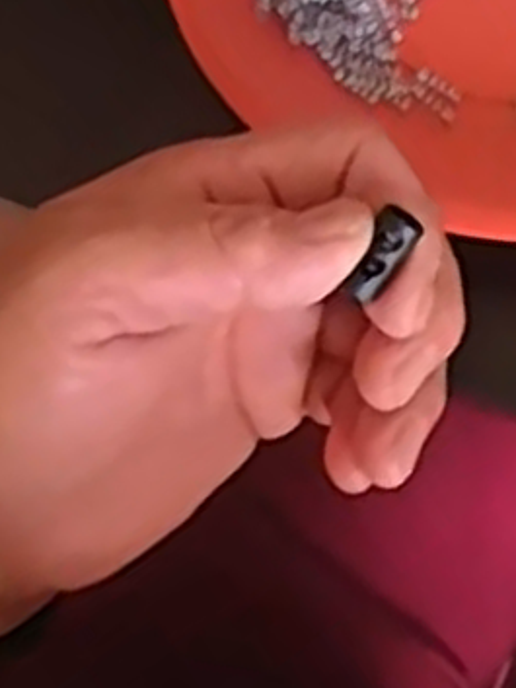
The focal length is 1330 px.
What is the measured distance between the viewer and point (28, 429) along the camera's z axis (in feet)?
0.854

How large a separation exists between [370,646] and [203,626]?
5.9 cm

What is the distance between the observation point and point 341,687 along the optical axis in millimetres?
477

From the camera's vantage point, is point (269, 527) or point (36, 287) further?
point (269, 527)

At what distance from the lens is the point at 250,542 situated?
0.481m

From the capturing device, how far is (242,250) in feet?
0.827

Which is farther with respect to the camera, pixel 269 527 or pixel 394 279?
pixel 269 527

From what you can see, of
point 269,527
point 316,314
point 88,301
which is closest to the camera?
point 88,301

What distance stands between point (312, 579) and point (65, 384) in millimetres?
245

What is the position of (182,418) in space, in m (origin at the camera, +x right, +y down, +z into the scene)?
(-0.016, 0.015, 0.291)

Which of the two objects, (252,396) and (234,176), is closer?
(234,176)

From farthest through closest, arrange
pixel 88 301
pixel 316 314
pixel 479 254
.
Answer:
pixel 479 254 > pixel 316 314 > pixel 88 301

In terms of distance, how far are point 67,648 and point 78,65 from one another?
202 millimetres

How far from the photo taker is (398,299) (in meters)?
0.259

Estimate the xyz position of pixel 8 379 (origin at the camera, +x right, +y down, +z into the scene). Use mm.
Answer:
(-46, 6, 256)

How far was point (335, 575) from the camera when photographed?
483 mm

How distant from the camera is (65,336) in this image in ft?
0.822

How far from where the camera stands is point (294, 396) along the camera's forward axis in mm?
306

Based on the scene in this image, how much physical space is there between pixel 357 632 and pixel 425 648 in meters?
0.028

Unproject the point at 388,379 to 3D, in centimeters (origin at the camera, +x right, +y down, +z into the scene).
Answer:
(2.6, 0.7, 26.6)

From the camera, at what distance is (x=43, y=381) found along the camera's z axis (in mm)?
255

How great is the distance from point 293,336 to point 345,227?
5.1cm

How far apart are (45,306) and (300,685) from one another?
26.6 cm
